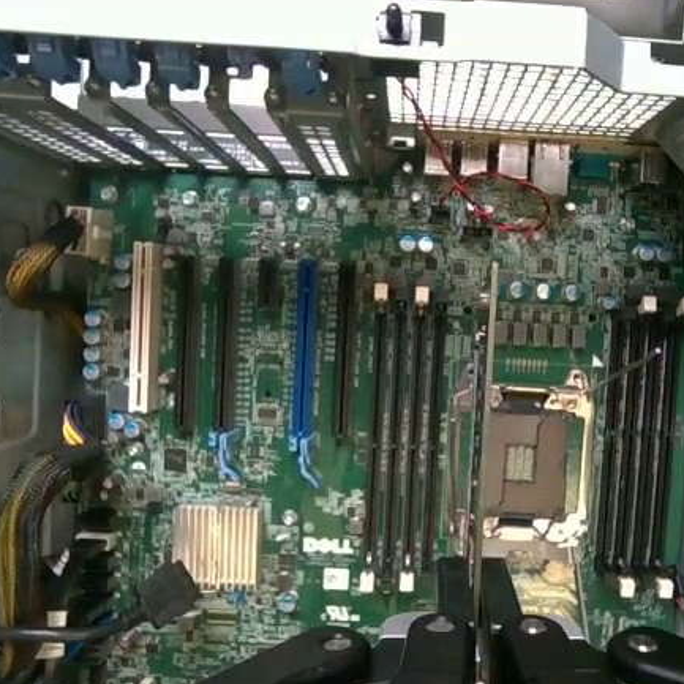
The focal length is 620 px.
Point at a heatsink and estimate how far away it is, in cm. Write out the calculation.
Location: (218, 537)
Opposite edges: (172, 547), (258, 547)
Span in pixels = 258 - 172 = 86 px
True span ≈ 4.3 cm
Distance from the camera = focal length * true span / span in pixels = 620 * 4.3 / 86 = 31.0 cm
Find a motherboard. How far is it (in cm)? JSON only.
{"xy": [291, 335], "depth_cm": 32.7}
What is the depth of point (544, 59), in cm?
17.5
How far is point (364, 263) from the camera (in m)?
0.33
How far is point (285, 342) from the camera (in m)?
0.33
